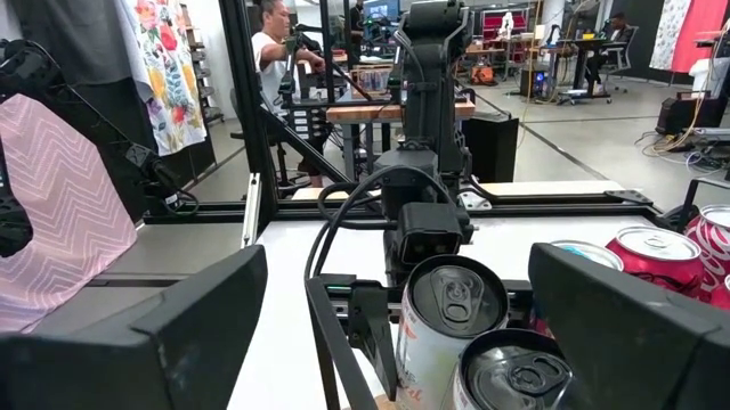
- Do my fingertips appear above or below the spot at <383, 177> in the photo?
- The fingertips appear below the spot at <383, 177> in the photo.
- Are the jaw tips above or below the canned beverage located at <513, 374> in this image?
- The jaw tips appear above the canned beverage located at <513, 374> in the image.
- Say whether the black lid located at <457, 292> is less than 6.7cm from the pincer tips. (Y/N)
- N
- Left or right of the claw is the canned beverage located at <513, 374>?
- That's right.
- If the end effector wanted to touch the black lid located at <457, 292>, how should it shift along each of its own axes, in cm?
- Move the gripper 4.3cm right, 6.4cm down and 8.4cm forward.
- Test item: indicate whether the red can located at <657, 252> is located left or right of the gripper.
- Pretty sure it's right.
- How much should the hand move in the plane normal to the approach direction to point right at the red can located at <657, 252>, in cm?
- The sideways and vertical offset from the gripper's axis to the red can located at <657, 252> is 21.4cm right and 7.7cm down.
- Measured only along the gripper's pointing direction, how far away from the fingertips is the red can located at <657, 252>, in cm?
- 15.5cm forward.
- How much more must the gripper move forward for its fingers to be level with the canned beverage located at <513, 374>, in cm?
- Around 2.3cm forward.
